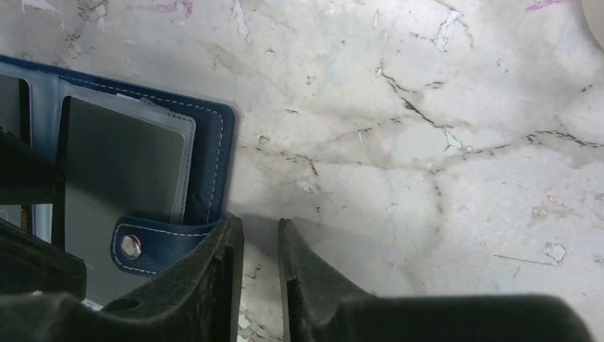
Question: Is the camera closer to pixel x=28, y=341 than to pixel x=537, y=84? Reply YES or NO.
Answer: YES.

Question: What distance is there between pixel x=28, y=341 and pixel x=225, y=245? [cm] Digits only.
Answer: 8.3

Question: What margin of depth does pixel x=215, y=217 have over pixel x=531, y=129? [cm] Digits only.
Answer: 2.5

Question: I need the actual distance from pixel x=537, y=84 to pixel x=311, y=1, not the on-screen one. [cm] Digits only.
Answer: 7.3

